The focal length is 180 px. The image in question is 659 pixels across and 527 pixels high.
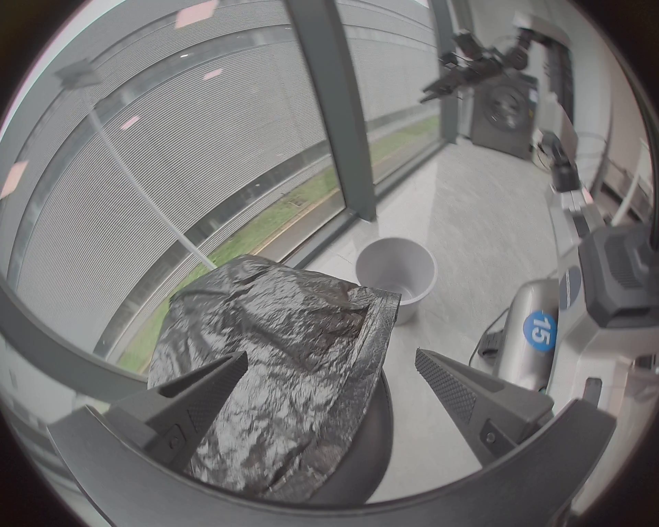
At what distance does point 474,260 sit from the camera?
0.631m

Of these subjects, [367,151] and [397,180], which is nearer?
[367,151]

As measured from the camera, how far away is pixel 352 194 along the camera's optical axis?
85.1cm

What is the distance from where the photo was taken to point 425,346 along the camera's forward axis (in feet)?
1.666

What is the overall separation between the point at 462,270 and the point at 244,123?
96.7cm

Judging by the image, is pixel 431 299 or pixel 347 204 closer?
pixel 431 299

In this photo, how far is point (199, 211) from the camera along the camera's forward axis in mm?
487

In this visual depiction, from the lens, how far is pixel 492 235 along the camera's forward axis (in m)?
0.673

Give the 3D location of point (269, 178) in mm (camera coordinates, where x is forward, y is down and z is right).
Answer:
(603, -318, -222)

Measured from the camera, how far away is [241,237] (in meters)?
0.636

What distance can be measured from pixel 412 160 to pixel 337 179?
794mm

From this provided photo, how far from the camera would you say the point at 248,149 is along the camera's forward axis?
19.64 inches

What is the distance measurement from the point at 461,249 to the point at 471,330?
1.203 feet

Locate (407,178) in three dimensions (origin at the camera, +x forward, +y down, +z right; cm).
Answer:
(111.0, -60.0, 55.2)

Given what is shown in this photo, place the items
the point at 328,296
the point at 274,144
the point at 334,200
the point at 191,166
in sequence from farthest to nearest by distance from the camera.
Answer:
the point at 334,200 > the point at 274,144 > the point at 191,166 > the point at 328,296

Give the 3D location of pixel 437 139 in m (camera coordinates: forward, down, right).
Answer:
(1.346, -1.215, 1.055)

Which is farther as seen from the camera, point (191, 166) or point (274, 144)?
point (274, 144)

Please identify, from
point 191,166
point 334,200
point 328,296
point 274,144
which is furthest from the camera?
point 334,200

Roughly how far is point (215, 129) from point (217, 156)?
8.8cm

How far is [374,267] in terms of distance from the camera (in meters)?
0.574

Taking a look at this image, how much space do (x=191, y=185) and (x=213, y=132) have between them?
0.578 ft

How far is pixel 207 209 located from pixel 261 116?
358 mm

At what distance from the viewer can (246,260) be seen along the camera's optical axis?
22.5 cm
